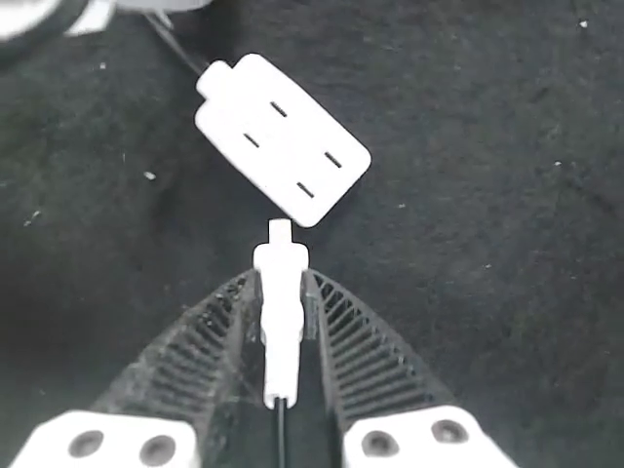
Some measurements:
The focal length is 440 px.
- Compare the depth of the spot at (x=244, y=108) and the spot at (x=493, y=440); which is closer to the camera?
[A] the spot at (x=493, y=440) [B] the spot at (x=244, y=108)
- B
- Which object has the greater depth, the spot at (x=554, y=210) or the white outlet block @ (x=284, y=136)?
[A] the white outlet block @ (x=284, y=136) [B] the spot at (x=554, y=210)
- B
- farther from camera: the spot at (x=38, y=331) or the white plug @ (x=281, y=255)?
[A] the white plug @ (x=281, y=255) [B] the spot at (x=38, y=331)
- B
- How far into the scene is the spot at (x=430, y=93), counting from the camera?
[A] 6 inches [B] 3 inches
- A
